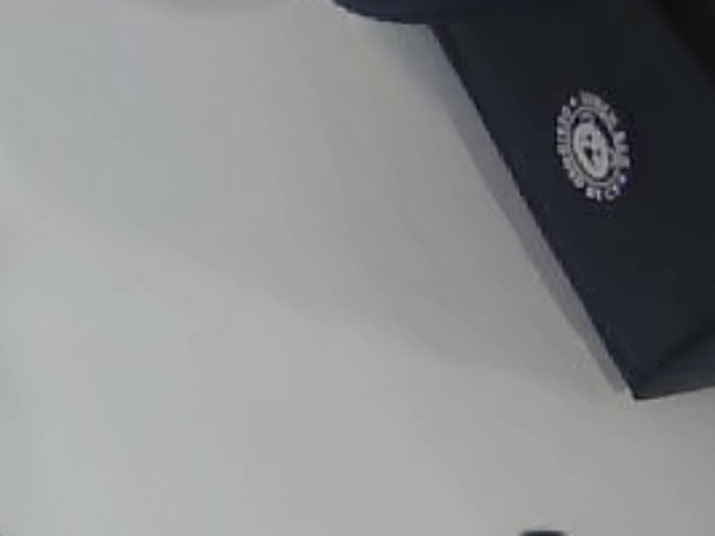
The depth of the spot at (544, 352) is 47 cm.
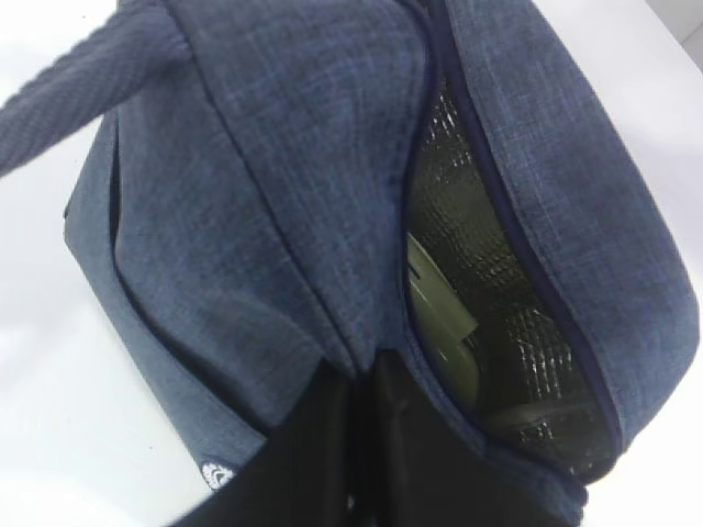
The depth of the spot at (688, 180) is 54 cm.
